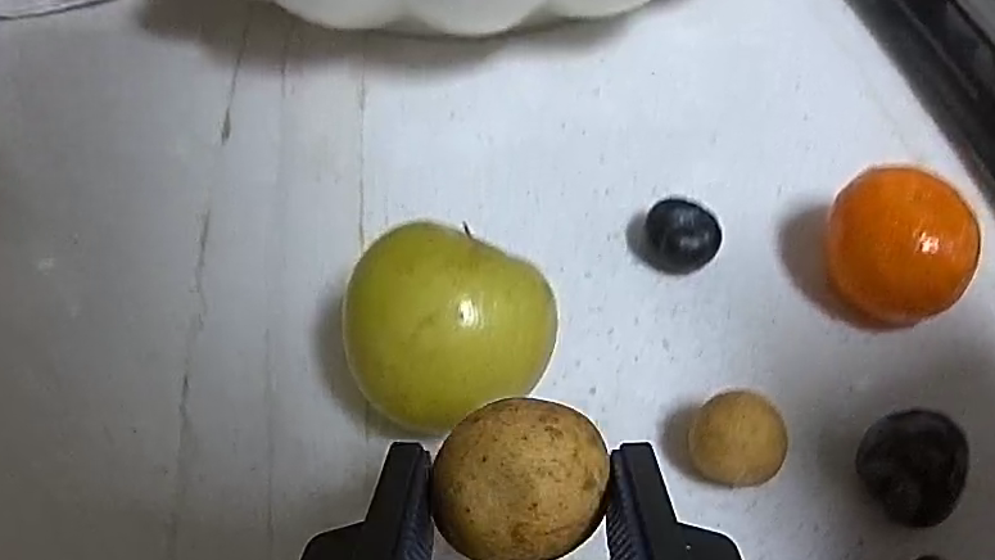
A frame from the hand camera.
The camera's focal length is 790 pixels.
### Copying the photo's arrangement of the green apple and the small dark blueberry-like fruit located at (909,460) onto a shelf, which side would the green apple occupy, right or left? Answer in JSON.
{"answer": "left"}

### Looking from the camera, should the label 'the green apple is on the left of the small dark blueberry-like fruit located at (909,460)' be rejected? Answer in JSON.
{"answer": "no"}

